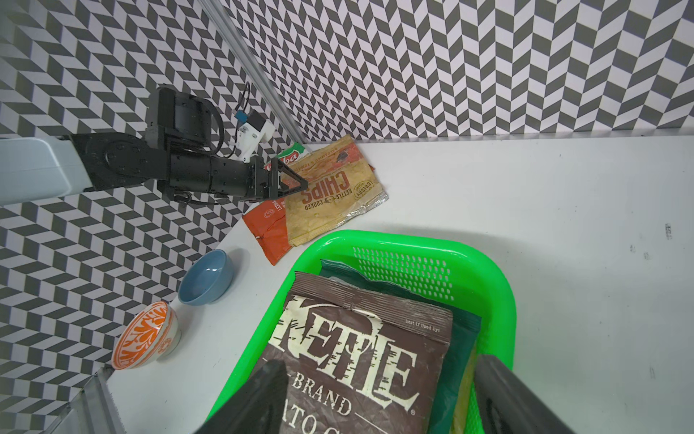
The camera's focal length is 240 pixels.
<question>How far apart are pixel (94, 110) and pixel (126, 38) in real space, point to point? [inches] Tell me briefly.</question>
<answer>Close to 5.9 in.</answer>
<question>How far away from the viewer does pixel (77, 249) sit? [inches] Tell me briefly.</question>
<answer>19.0 in from the camera.</answer>
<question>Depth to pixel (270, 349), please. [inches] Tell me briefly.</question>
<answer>Pixel (270, 349) sits about 10.3 in away.</answer>
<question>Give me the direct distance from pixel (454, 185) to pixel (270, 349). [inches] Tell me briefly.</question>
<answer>14.7 in</answer>
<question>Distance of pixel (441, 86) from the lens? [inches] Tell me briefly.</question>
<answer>I'd estimate 18.5 in.</answer>
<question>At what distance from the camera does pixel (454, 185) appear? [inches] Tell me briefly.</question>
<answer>Close to 17.2 in.</answer>
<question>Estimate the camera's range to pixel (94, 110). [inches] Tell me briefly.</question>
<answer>Approximately 18.6 in.</answer>
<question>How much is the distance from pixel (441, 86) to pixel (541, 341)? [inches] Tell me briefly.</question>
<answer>About 16.7 in apart.</answer>
